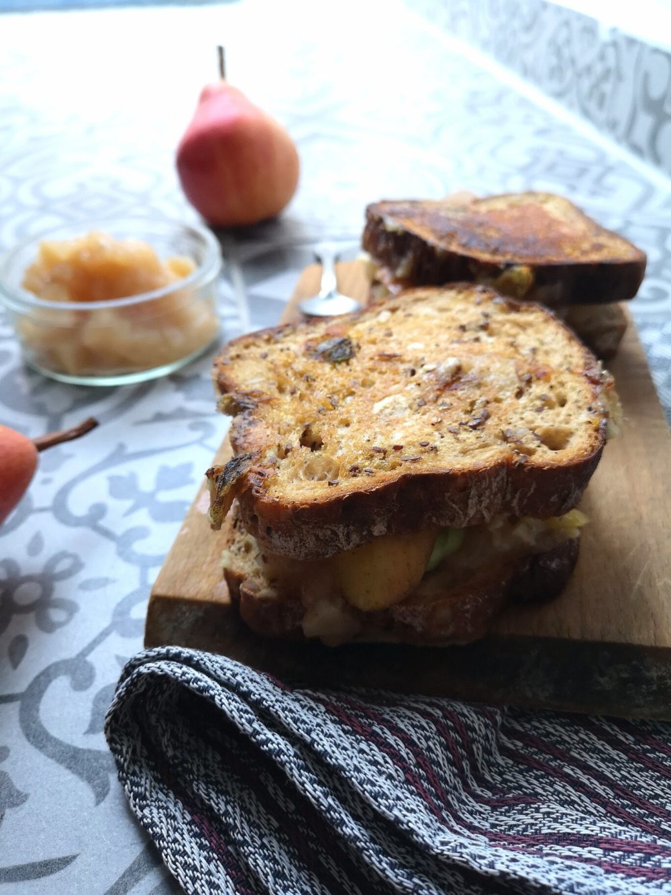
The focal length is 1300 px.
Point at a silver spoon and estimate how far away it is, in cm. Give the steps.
Position in the image: (329, 288)
Endpoints: (327, 244), (329, 316)
Apparent size = √((329 - 327)² + (316 - 244)²) = 72 px
Physical size ≈ 3.2 cm
Distance = focal length · physical size / apparent size = 1300 · 3.2 / 72 = 57.8 cm
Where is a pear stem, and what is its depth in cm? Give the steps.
Position in the image: (64, 434)
Endpoints: (35, 446), (96, 422)
Apparent size = √((96 - 35)² + (446 - 422)²) = 66 px
Physical size ≈ 2.4 cm
Distance = focal length · physical size / apparent size = 1300 · 2.4 / 66 = 47.3 cm
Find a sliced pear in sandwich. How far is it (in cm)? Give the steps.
Position in the image: (384, 569)
Endpoints: (341, 591), (437, 534)
Apparent size = √((437 - 341)² + (591 - 534)²) = 112 px
Physical size ≈ 3.4 cm
Distance = focal length · physical size / apparent size = 1300 · 3.4 / 112 = 39.5 cm
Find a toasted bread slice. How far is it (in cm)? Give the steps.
Position in the image: (407, 419)
Endpoints: (207, 473), (611, 387)
Apparent size = √((611 - 207)² + (473 - 387)²) = 413 px
Physical size ≈ 13.6 cm
Distance = focal length · physical size / apparent size = 1300 · 13.6 / 413 = 42.8 cm
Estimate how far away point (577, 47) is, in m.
0.759
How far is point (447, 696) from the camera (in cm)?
39.8
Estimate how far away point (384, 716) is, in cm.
37.8
